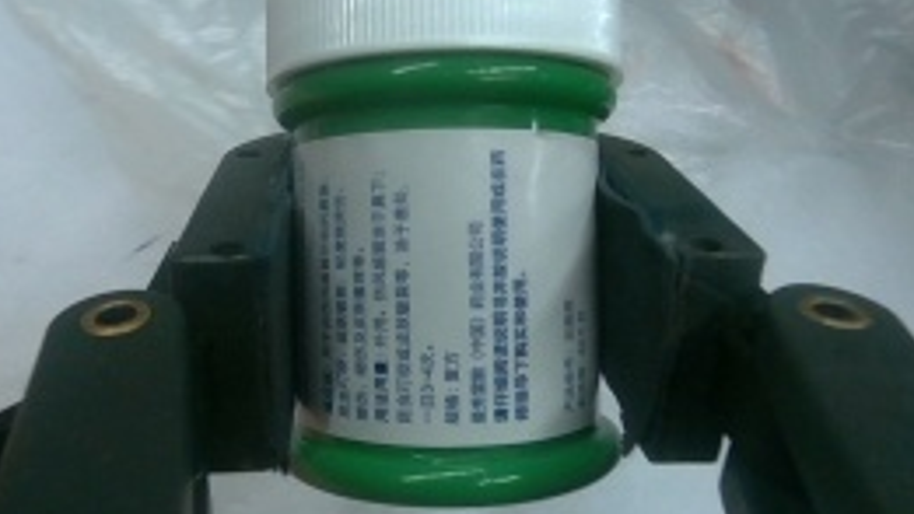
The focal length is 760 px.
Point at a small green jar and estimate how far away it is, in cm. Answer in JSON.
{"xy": [439, 26], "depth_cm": 8.4}
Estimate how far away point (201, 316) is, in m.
0.078
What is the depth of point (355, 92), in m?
0.087
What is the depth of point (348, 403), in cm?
8.9
